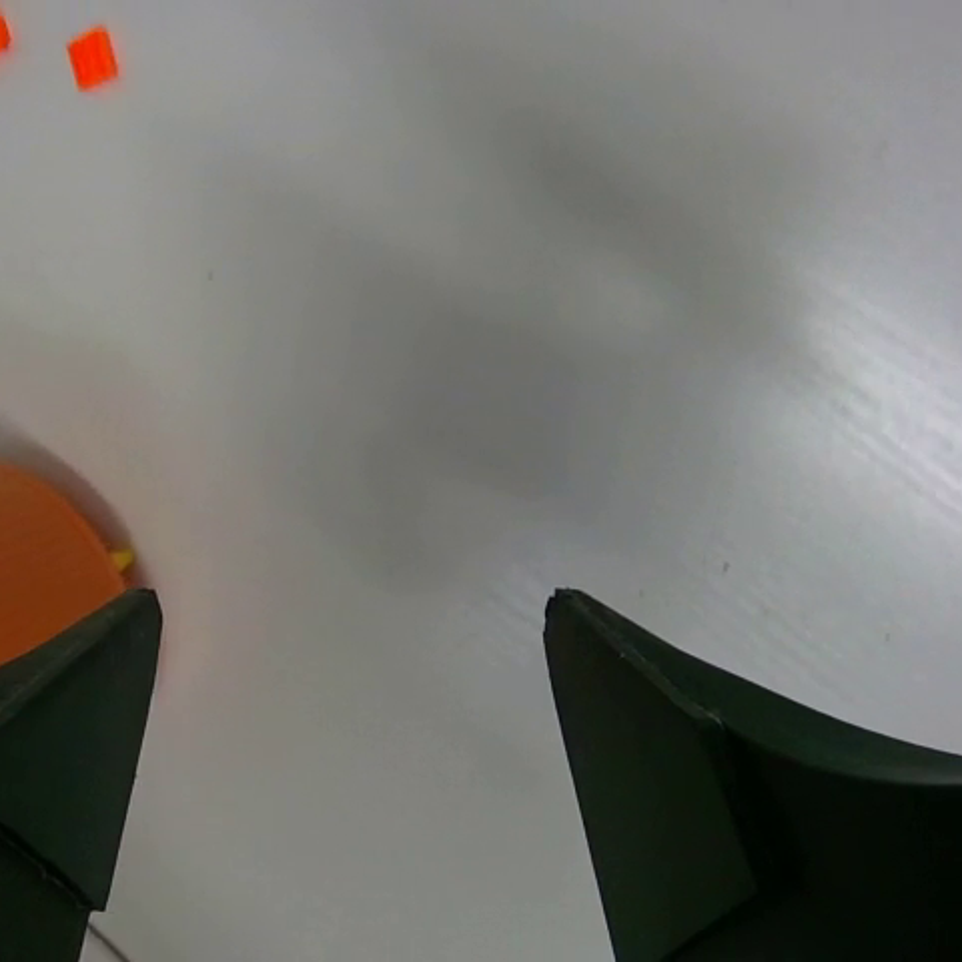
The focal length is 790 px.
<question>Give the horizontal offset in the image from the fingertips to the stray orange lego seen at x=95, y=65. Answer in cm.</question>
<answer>9.1 centimeters to the left to line up with the stray orange lego seen at x=95, y=65.</answer>
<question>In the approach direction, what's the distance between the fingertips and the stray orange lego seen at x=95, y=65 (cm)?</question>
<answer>21.7 centimeters more.</answer>
